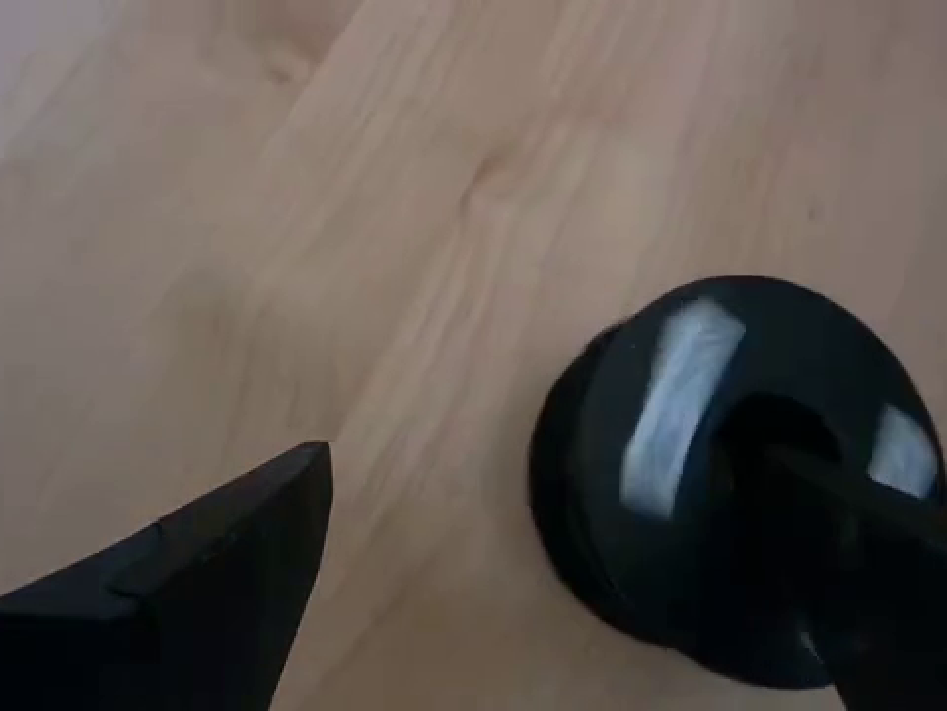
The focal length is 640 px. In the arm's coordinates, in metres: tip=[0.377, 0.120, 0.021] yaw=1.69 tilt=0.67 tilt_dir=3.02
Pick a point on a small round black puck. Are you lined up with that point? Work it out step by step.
Small round black puck: pixel (713, 474)
Going straight down, the gripper lands at: (541, 473)
Error right in the image: about 0.025 m
Error up in the image: about -0.002 m
Image right, in the arm's axes = (cos(yaw), sin(yaw)) = (cos(1.69), sin(1.69)) = (-0.119, 0.993)
Image up, in the arm's axes = (-sin(yaw), cos(yaw)) = (-0.993, -0.119)
Move = error right * image right + error up * image up = 0.025 * (-0.119, 0.993) + (-0.002) * (-0.993, -0.119) = (-0.001, 0.025) m
Target = tip + move = (0.377, 0.120) + (-0.001, 0.025) = (0.376, 0.145) m
Distance to move = sqrt((-0.001)^2 + 0.025^2) = 0.025 m
Lined up (within 0.02 m)? 0.025 >= 0.02, so no
